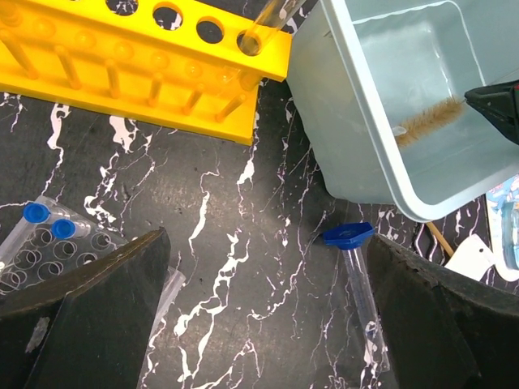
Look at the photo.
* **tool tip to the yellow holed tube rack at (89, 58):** 0.261m.
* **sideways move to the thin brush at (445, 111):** Right by 0.179m.
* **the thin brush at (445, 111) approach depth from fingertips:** 0.211m.
